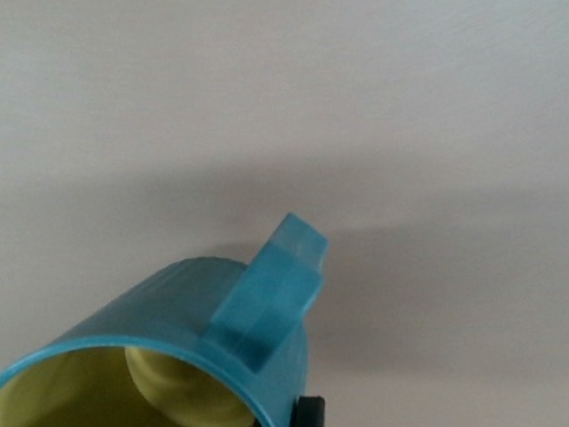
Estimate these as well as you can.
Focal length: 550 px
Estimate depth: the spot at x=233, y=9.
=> 25.5 centimetres or so.
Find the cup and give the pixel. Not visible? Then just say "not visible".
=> x=156, y=381
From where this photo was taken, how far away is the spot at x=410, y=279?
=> It's about 26.5 centimetres away.
